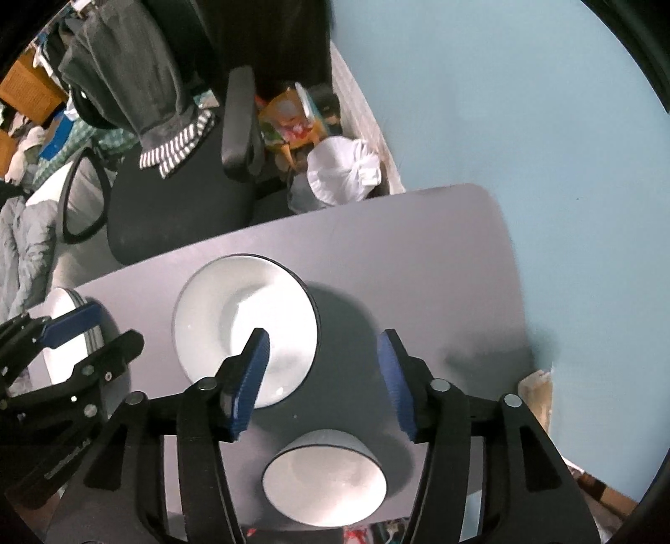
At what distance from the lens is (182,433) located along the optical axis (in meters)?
0.06

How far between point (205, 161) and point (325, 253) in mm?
446

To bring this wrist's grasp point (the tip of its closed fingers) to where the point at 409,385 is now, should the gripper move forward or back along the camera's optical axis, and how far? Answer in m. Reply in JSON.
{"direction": "back", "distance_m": 0.050}

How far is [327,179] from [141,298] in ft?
1.65

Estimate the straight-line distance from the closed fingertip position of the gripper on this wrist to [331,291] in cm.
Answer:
10.8

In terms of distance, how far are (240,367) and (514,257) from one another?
0.899 feet

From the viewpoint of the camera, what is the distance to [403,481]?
202 mm

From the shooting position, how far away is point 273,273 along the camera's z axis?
0.19 metres

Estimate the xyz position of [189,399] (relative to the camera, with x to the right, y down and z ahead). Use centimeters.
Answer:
(-4.5, 4.3, 7.0)

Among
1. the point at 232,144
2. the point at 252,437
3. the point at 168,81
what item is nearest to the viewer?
the point at 252,437

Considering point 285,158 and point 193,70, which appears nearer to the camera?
point 193,70

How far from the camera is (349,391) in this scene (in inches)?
8.76

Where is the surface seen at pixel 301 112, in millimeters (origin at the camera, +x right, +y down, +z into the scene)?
(-67, -452, 637)

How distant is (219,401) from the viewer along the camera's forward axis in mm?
74

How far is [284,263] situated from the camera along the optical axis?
243 millimetres

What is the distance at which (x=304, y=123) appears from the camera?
64.8cm

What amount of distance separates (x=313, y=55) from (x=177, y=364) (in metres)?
0.96

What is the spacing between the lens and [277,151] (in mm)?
709

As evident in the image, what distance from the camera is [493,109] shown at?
0.18 meters

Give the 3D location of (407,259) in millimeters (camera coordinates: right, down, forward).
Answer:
(77, -10, 234)

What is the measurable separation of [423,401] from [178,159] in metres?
0.65

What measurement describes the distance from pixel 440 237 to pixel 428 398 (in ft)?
0.63

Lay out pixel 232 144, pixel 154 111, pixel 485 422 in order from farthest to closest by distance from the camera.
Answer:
pixel 154 111, pixel 232 144, pixel 485 422

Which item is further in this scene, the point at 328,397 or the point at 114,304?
the point at 114,304

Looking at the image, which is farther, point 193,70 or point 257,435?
point 193,70

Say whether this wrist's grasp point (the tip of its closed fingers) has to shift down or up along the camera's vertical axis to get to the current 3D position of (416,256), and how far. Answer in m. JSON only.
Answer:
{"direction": "up", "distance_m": 0.050}

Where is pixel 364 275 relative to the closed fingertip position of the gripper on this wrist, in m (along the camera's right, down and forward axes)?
(0.036, -0.032, 0.106)
